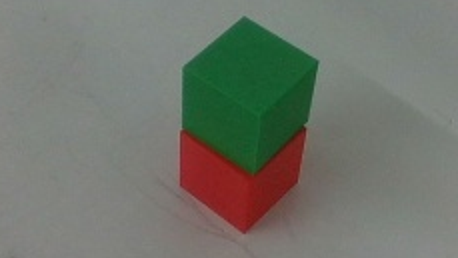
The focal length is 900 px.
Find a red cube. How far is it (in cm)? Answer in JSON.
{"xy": [241, 181], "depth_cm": 48.1}
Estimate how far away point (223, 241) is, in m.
0.50
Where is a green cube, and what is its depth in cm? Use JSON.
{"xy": [253, 87], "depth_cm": 44.6}
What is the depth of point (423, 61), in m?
0.61
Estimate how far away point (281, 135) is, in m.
0.47
